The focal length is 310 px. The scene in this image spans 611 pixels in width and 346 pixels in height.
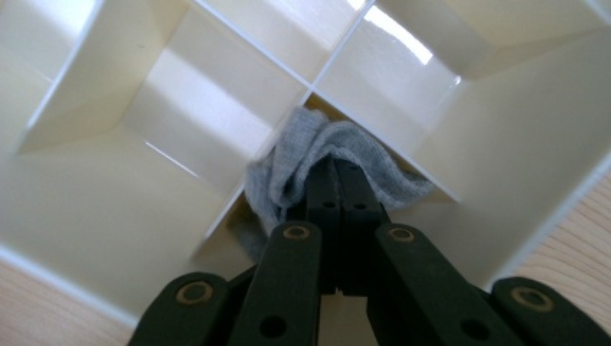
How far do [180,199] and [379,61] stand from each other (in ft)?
0.326

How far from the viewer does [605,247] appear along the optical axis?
0.160 meters

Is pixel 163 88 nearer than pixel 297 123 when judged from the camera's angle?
No

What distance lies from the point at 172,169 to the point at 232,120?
33 mm

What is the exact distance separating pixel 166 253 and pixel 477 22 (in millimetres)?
142

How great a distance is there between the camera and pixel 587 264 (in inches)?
6.37

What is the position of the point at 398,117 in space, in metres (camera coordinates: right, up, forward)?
(0.041, 0.025, 0.136)

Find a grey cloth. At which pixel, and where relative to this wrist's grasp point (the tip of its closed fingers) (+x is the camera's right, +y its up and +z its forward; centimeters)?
[360,146], offset (0.9, 1.7, -1.5)

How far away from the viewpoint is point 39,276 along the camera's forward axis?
0.215 ft

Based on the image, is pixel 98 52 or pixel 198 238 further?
pixel 198 238

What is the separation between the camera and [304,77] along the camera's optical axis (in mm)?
130

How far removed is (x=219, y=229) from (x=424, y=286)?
3.41 inches

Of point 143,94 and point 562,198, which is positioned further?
point 143,94

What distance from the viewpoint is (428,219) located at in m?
0.104

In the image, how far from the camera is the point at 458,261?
8.3 cm

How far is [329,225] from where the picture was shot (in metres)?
0.077

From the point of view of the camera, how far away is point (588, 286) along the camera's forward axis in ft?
0.542

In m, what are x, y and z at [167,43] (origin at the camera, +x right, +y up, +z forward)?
(-0.055, 0.052, 0.125)
